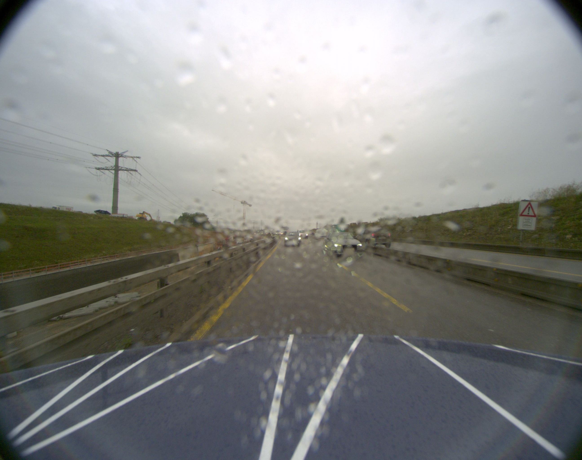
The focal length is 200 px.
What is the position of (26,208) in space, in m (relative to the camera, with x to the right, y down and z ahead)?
(-61.90, -5.40, 47.60)

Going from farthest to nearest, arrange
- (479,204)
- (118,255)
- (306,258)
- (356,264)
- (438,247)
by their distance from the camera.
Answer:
(118,255)
(479,204)
(438,247)
(306,258)
(356,264)

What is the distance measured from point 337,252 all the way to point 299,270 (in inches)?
170

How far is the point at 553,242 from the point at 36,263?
214 feet

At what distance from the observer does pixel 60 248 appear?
41060 millimetres

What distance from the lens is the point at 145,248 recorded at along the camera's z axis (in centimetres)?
6072

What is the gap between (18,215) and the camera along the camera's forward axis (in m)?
42.1

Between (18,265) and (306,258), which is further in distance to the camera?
(18,265)

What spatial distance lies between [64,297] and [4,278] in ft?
24.1

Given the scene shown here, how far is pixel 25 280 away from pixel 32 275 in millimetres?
923

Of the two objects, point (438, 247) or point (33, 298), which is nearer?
point (438, 247)

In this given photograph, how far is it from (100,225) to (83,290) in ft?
88.0

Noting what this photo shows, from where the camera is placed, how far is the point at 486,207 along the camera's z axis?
26.7 m

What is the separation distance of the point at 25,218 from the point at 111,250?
15.6m

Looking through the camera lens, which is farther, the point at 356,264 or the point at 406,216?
the point at 406,216

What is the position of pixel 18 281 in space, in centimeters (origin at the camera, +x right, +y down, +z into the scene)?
(-3999, 726, 2990)

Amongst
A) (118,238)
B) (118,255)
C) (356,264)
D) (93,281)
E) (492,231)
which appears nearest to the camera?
(356,264)

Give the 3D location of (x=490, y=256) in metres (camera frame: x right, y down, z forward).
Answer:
(10.83, 1.33, 11.15)

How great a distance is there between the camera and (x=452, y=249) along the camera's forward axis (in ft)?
49.5

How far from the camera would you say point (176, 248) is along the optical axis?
71.5 m

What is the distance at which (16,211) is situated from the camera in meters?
45.2

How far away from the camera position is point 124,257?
48.6m

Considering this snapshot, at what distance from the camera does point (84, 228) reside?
51.5 meters
